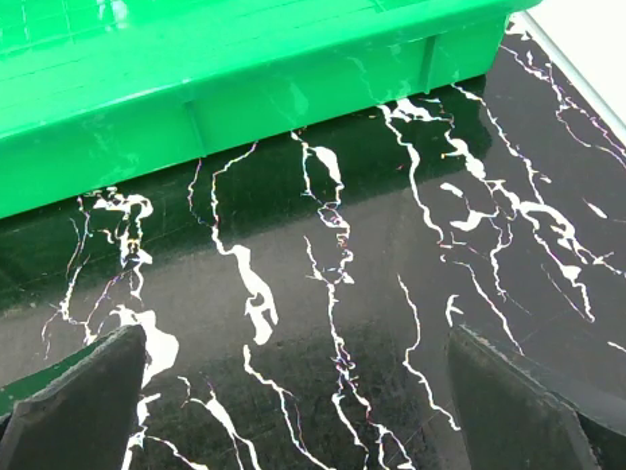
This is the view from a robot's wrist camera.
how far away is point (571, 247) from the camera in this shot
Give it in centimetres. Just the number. 24.8
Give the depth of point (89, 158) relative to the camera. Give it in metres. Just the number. 0.250
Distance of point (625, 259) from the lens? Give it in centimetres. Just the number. 24.3
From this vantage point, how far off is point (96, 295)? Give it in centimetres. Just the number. 24.1
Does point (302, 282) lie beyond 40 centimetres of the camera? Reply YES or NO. NO
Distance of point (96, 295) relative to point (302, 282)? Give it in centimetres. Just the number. 9.6
